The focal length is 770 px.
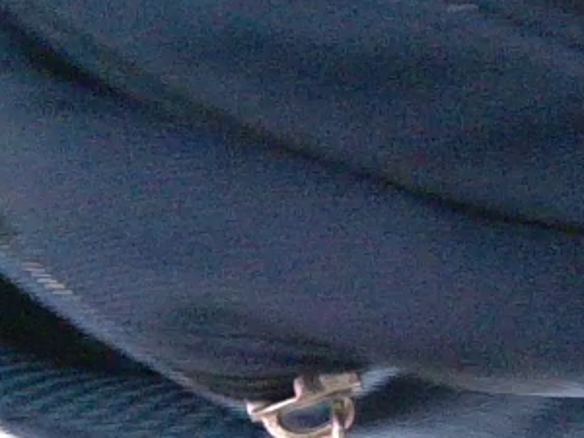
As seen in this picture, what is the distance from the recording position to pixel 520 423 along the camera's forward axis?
126 mm

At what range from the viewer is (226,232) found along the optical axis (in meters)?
0.12

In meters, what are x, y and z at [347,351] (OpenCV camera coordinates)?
(0.009, 0.020, 0.116)

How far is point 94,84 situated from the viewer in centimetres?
13.9

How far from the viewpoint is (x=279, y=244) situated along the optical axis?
0.389 feet

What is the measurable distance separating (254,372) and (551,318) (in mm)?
48

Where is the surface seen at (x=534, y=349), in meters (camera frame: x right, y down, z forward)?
(0.035, 0.019, 0.108)

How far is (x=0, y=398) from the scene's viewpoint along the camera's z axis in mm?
152

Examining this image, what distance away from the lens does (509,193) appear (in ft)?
0.40

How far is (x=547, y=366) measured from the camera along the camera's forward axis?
108 mm

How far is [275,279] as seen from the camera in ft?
0.39
